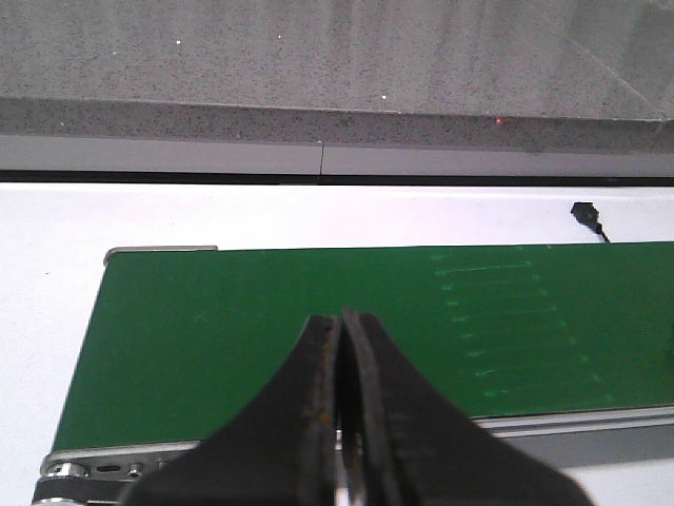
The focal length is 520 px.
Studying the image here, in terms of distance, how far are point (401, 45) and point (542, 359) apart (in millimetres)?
483

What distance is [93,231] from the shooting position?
1.626 feet

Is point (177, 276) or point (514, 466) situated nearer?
point (514, 466)

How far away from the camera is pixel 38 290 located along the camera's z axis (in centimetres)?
43.4

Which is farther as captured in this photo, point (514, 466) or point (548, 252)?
point (548, 252)

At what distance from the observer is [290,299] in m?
0.36

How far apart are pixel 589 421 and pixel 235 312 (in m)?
0.23

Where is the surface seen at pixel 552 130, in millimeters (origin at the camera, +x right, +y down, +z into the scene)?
(236, -109, 572)

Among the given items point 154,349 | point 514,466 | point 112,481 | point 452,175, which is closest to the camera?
point 514,466

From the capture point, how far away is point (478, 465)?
0.197 feet

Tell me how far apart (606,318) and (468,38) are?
0.49 m

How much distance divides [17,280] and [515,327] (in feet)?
1.32

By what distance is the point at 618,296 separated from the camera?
0.39 meters

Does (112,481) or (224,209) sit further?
(224,209)

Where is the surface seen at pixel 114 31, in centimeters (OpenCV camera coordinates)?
(-27.0, -24.0, 62.9)

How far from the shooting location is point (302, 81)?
0.57 metres

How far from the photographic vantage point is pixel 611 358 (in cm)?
34.6

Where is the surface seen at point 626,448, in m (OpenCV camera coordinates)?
(0.200, 0.152, 0.361)

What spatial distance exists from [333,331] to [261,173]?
49.2 centimetres

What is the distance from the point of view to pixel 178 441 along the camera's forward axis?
27.8cm

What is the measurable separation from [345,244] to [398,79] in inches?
8.58

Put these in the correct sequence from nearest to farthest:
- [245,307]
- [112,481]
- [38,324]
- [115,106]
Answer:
1. [112,481]
2. [245,307]
3. [38,324]
4. [115,106]

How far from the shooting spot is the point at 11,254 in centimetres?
46.3
